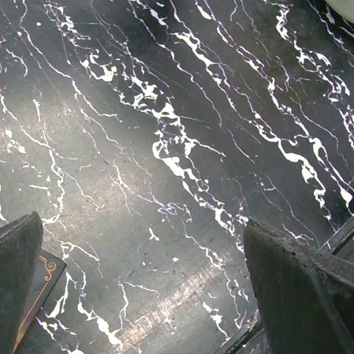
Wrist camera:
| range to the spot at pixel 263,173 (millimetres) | 431 |
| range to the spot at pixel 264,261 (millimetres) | 123 |
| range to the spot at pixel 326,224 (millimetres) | 438 |
